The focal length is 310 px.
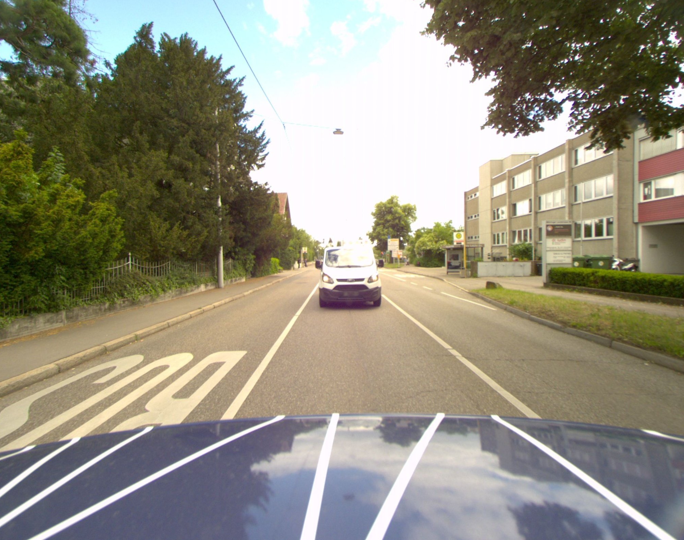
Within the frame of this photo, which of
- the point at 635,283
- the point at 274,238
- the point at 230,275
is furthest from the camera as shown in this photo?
the point at 274,238

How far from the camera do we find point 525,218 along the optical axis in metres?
35.1

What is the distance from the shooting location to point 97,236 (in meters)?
6.75

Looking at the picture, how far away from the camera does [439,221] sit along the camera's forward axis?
63.5 m

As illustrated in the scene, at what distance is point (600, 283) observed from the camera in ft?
39.9

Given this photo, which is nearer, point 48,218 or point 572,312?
point 48,218

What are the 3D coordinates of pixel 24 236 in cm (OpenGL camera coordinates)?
(-607, 63, -579)

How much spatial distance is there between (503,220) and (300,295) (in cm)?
3499

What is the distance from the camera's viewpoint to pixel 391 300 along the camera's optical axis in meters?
12.8

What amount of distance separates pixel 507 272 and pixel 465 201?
3141cm

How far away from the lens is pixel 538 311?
885cm

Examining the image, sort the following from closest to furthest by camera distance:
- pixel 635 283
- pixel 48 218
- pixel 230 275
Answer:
1. pixel 48 218
2. pixel 635 283
3. pixel 230 275

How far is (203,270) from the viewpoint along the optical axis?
1442 cm

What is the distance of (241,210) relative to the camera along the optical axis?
18892mm

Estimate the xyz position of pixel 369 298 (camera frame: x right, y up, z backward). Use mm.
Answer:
(842, -854, -9622)

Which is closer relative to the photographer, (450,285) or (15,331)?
(15,331)

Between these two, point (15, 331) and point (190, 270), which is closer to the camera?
point (15, 331)

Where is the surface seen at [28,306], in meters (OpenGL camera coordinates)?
(-6.19, -0.71, -6.03)

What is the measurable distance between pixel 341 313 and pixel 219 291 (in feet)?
26.1

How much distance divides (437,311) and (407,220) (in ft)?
180

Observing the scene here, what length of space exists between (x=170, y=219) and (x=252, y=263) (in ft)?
32.6

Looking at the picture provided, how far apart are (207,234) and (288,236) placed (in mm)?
11526

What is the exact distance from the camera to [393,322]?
832cm
